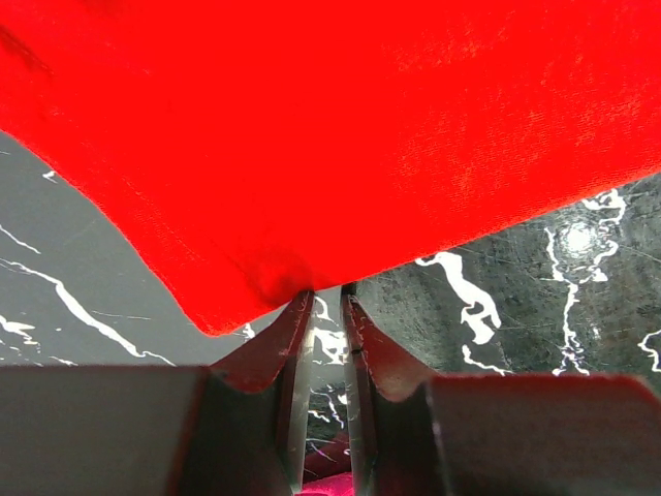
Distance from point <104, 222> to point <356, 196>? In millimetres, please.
roughly 85 millimetres

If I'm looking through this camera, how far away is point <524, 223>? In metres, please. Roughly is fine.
Looks like 0.12 metres.

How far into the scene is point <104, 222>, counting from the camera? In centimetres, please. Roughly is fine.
Roughly 13 centimetres from the viewpoint.

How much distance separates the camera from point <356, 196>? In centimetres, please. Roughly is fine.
12 centimetres from the camera.

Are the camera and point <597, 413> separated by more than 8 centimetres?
no

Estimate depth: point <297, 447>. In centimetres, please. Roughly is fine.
Point <297, 447> sits about 9 centimetres away.

